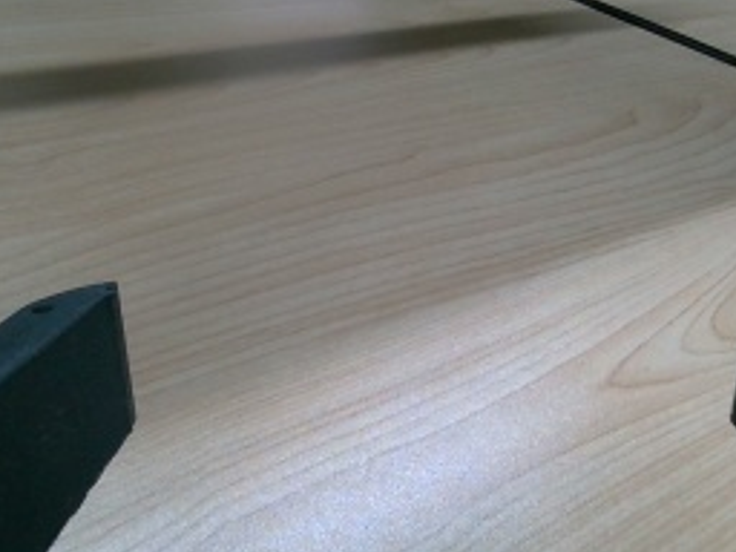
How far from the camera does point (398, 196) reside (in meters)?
0.18

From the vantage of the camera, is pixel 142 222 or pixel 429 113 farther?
pixel 429 113

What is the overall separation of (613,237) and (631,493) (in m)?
0.09

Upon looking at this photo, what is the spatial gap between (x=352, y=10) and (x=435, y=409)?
279 mm

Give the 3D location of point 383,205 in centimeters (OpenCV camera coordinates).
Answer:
(0.5, -2.0, 17.9)

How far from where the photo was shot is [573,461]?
11.4cm

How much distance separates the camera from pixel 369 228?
17.0 cm

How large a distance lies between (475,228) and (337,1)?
0.23 meters

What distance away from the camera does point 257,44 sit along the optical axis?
0.28 meters

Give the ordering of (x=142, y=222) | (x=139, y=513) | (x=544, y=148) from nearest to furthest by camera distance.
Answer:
(x=139, y=513), (x=142, y=222), (x=544, y=148)

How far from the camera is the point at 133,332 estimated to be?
130 millimetres

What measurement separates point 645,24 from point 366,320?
1.069ft

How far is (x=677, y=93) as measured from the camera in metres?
0.28

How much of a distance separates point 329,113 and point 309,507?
0.16 m

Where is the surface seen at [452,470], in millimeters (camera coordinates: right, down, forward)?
(15, 34, 110)

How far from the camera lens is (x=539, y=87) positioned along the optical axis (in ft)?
0.88

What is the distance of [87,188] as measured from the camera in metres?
0.17

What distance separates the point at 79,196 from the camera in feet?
0.55

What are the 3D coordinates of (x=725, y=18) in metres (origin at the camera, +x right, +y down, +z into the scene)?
(0.242, -0.174, 0.417)

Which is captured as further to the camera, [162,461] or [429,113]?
[429,113]

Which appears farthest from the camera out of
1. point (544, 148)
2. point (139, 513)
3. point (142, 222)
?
point (544, 148)

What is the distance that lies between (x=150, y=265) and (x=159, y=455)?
5.5 cm

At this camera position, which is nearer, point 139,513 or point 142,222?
point 139,513
